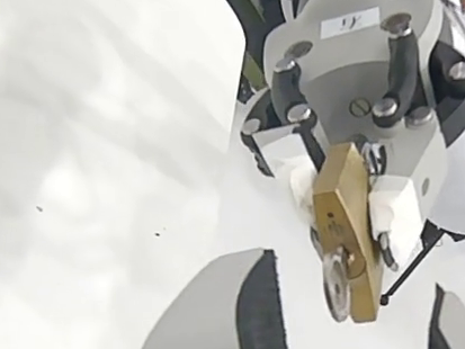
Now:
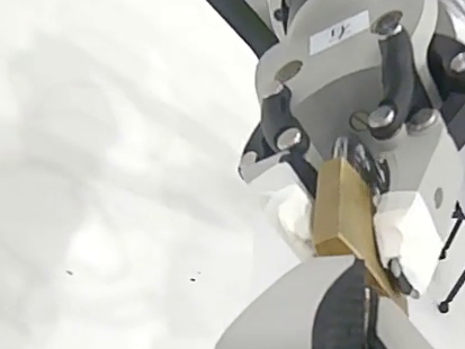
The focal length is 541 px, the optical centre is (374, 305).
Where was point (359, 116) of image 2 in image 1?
[360, 103]
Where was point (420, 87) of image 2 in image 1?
[420, 86]
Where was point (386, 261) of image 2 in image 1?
[376, 234]
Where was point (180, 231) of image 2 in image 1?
[150, 184]
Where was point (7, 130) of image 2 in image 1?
out of view
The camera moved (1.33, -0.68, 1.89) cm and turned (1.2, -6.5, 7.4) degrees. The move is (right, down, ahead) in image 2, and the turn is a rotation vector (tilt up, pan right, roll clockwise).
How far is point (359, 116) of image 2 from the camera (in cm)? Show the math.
Same point in image 1: (360, 103)
Lens distortion: small
With the camera's turn undone = (360, 103) rotated by (-1.2, 6.5, -7.4) degrees = (396, 115)
Disparity in x = 396 − 359 = 37 px
Pixels from centre = 396 − 374 = 22 px
Depth = (focal length × move right − pixels from centre × move ahead) ÷ disparity = (541 × 1.33 − 22 × 1.89) ÷ 37 = (719.53 − 41.58) ÷ 37 = 677.95 ÷ 37 = 18.3 cm
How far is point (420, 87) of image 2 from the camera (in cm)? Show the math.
Same point in image 1: (420, 86)
Lens distortion: small
With the camera's turn undone = (420, 86) rotated by (-1.2, 6.5, -7.4) degrees = (454, 88)
Disparity in x = 454 − 420 = 34 px
Pixels from centre = 454 − 374 = 80 px
Depth = (focal length × move right − pixels from centre × move ahead) ÷ disparity = (541 × 1.33 − 80 × 1.89) ÷ 34 = (719.53 − 151.2) ÷ 34 = 568.33 ÷ 34 = 16.7 cm
